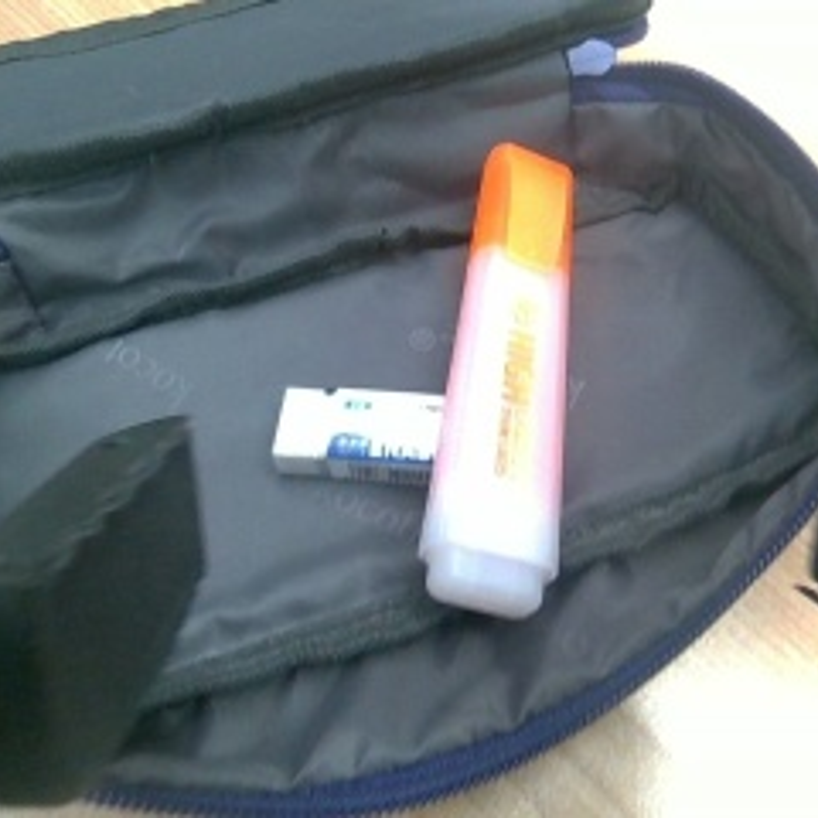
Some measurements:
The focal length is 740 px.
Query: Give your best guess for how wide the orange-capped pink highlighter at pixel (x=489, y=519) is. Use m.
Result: 0.023 meters
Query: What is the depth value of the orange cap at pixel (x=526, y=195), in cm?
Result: 18.3 centimeters
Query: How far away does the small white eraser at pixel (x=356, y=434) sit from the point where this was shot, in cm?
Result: 15.8 centimeters
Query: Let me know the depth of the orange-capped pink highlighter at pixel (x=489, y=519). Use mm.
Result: 133 millimeters
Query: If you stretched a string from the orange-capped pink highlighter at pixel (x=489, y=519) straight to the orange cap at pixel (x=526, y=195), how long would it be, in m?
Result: 0.089 meters
